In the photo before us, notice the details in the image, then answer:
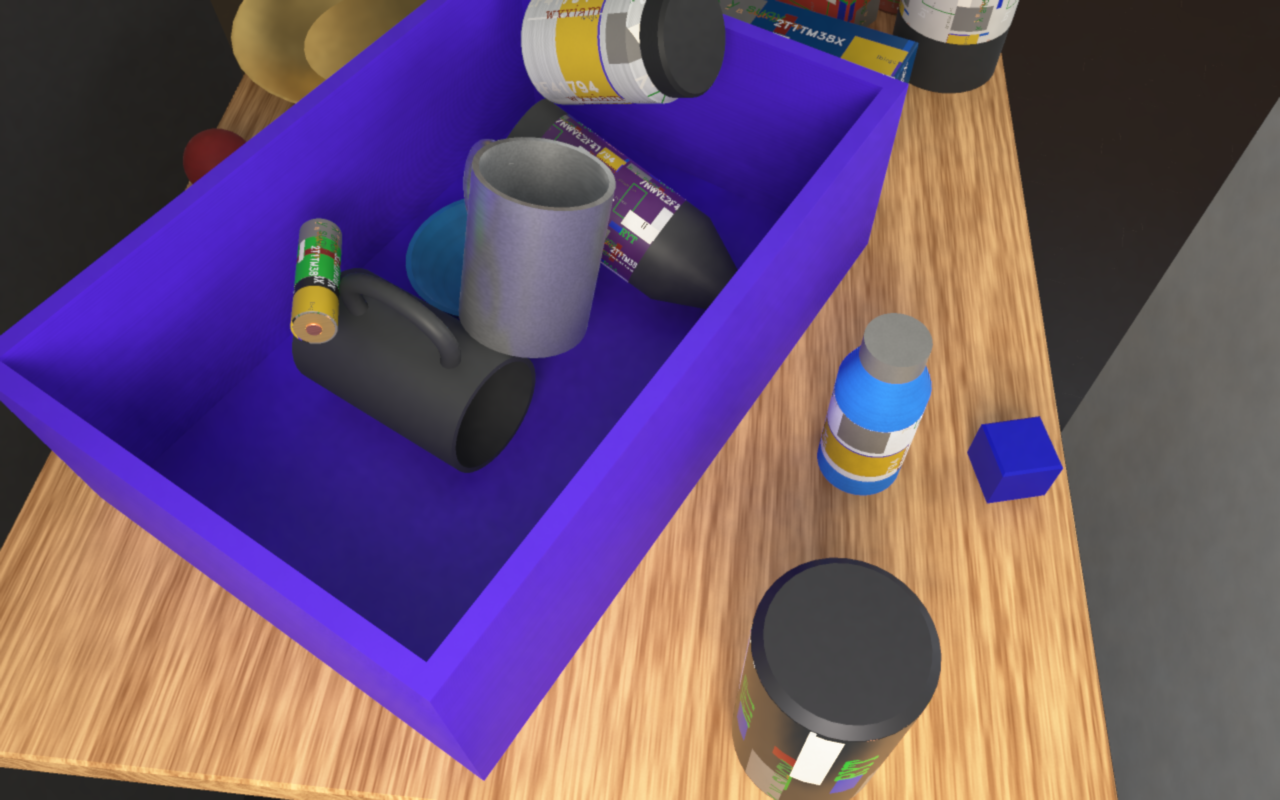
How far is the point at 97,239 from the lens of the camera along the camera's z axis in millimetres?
800

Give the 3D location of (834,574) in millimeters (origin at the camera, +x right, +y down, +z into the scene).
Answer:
(70, 63, 349)

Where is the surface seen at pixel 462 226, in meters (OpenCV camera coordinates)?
(-0.108, -0.106, 0.590)

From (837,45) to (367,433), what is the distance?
38.9cm

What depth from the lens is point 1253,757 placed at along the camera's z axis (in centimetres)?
86.4

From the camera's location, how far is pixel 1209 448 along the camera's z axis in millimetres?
981

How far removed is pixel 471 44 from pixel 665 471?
1.000 feet

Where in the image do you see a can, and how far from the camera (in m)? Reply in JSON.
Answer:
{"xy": [832, 679], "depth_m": 0.328}

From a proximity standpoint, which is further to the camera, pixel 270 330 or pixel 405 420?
pixel 270 330

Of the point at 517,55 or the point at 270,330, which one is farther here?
the point at 517,55

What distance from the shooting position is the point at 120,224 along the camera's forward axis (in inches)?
32.61

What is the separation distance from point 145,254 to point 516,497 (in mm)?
211

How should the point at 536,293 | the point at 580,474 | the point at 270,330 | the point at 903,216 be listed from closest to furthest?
the point at 580,474, the point at 536,293, the point at 270,330, the point at 903,216

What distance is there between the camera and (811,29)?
64.4 cm

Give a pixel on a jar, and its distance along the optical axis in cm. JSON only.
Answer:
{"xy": [622, 49], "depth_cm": 47.9}

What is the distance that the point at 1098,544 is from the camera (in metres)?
1.238

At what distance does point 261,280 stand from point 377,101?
4.64 inches

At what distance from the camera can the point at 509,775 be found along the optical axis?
1.410 feet

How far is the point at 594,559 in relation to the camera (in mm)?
416
